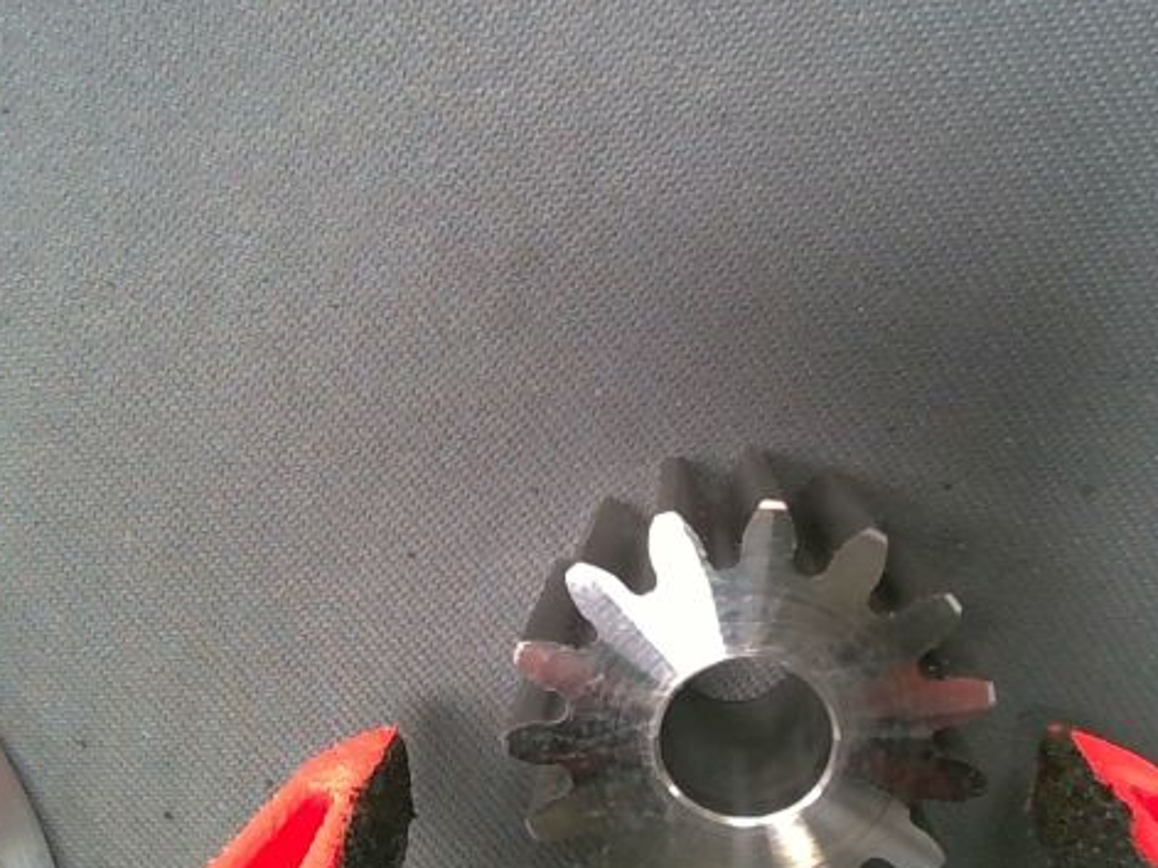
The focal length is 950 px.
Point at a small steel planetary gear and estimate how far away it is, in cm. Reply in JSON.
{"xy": [736, 738], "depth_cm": 9.8}
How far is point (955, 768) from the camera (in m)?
0.08
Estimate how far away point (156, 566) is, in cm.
10.6
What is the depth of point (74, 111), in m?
0.10
